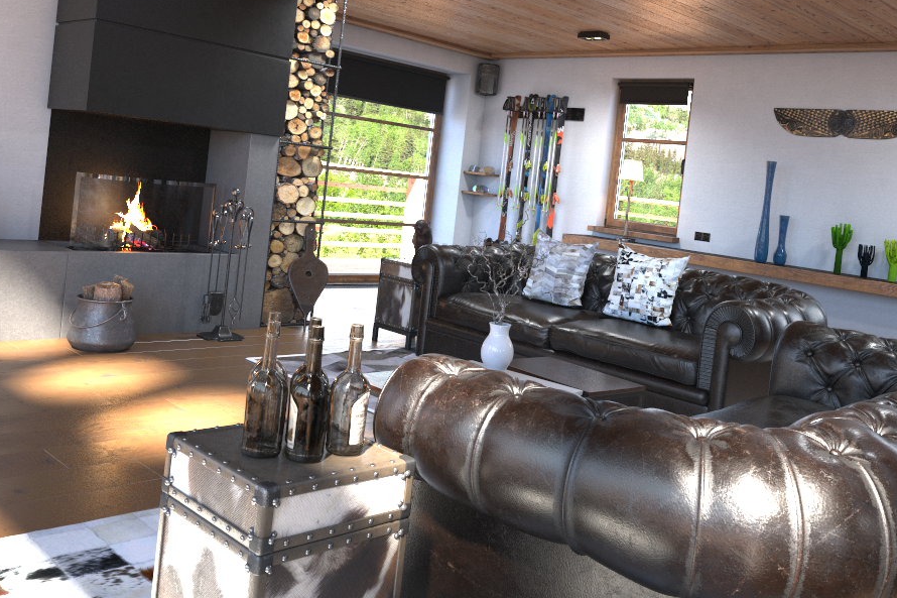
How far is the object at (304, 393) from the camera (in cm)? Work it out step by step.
Opposite edges: (312, 324), (304, 462)
True size ≈ 29.7 cm
Size in pixels = sqrt((312 - 304)^2 + (462 - 324)^2) = 138 px
Focal length ≈ 890 px
Depth = focal length * true size / size in pixels = 890 * 29.7 / 138 = 191.5 cm
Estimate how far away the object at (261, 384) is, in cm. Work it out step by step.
Opposite edges: (274, 311), (261, 457)
True size ≈ 31.5 cm
Size in pixels = sqrt((274 - 261)^2 + (457 - 311)^2) = 147 px
Depth = focal length * true size / size in pixels = 890 * 31.5 / 147 = 190.7 cm
